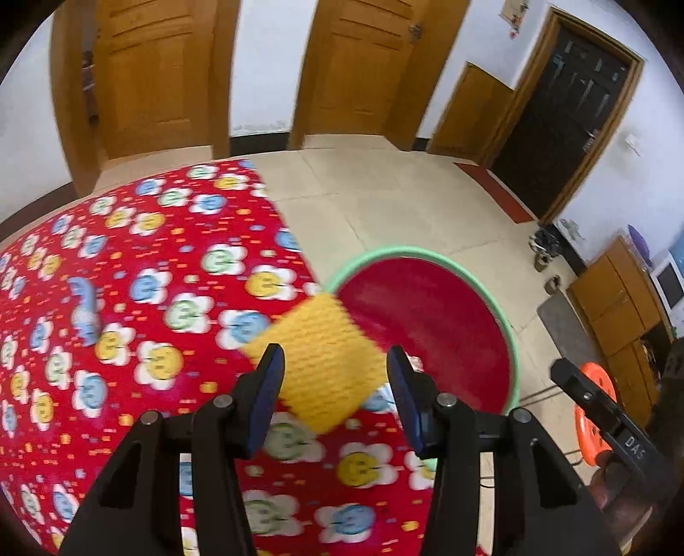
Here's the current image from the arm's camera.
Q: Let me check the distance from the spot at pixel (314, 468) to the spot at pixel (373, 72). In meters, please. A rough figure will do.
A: A straight line from the spot at pixel (314, 468) to the spot at pixel (373, 72) would be 1.99 m long.
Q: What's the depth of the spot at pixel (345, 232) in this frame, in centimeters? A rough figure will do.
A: The spot at pixel (345, 232) sits 109 cm from the camera.
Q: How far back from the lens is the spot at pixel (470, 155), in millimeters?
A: From where the picture was taken, the spot at pixel (470, 155) is about 2070 mm away.
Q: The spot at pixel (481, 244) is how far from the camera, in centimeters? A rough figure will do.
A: The spot at pixel (481, 244) appears at a camera distance of 129 cm.
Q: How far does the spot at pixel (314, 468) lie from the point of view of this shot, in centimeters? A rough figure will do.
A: The z-distance from the camera to the spot at pixel (314, 468) is 14 cm.
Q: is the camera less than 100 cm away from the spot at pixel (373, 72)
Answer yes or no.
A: No
